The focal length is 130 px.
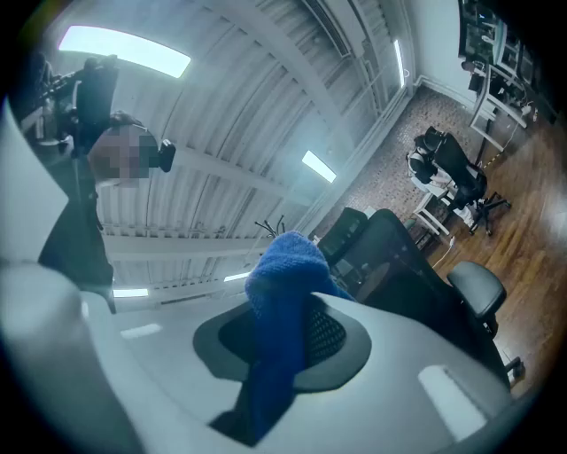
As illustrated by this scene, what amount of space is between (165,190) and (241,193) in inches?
45.68

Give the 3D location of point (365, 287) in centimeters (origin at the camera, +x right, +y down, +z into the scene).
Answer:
(36.5, 28.4, 52.5)

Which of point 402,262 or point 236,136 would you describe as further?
point 236,136

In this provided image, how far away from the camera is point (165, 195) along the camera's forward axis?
1429 millimetres

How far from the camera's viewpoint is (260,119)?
1498 mm

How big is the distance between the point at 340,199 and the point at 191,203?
10.001 ft

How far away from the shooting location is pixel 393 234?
0.458m

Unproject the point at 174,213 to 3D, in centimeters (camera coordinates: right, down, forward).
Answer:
(-165.1, -18.0, 166.0)

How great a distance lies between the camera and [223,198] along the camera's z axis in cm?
204.5

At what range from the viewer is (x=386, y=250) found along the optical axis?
1.565ft

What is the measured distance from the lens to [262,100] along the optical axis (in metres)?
1.331

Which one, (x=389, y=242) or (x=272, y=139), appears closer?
(x=389, y=242)

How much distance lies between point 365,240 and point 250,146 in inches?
73.55

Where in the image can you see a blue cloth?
[282, 285]

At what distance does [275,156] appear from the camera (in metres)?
2.027

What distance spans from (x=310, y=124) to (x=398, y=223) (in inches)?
86.14

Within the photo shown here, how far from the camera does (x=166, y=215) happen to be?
5.229 feet
